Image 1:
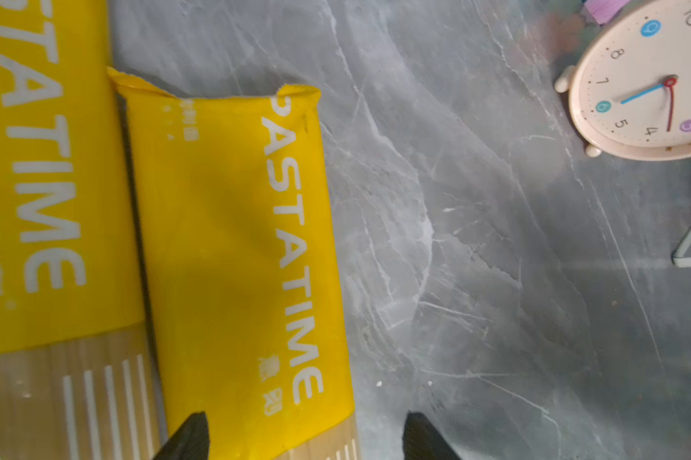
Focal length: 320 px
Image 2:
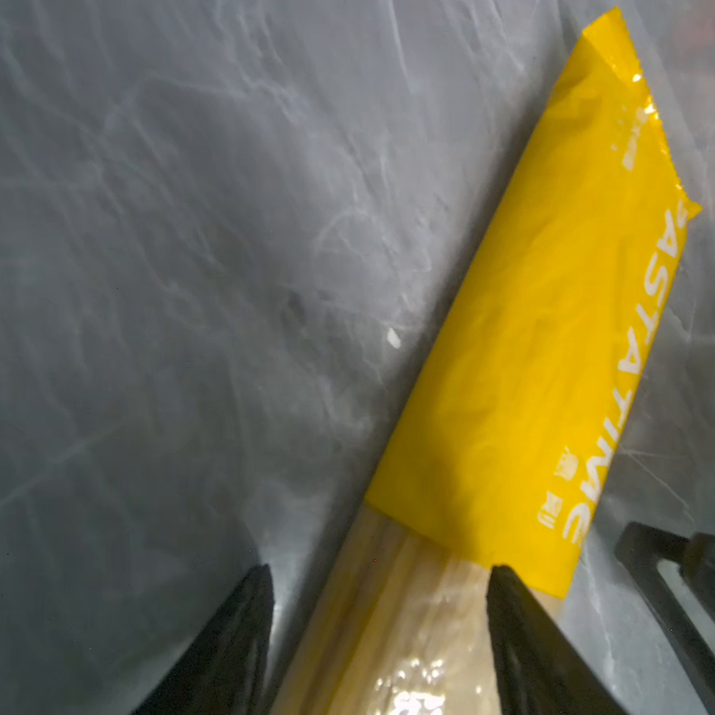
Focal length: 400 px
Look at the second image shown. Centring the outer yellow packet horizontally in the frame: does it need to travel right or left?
left
